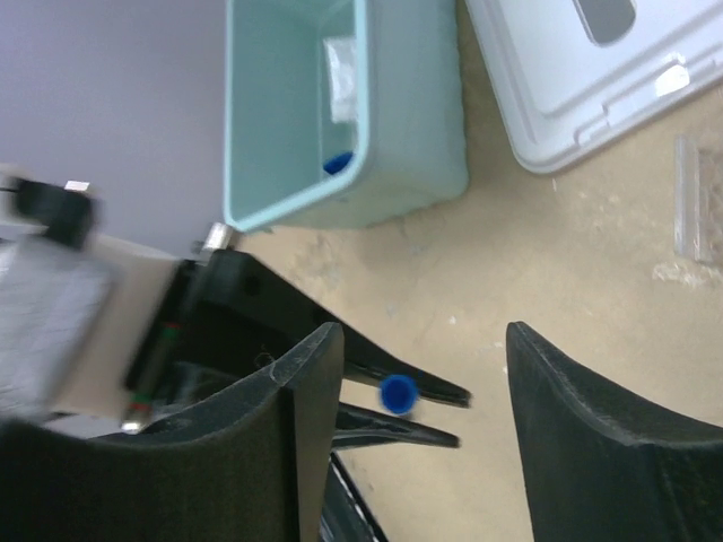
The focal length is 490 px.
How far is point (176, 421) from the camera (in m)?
0.08
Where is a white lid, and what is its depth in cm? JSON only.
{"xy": [594, 61], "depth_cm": 36.2}
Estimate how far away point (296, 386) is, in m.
0.09
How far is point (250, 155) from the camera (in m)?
0.48
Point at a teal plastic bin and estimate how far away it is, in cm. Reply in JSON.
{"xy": [404, 174], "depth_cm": 37.4}
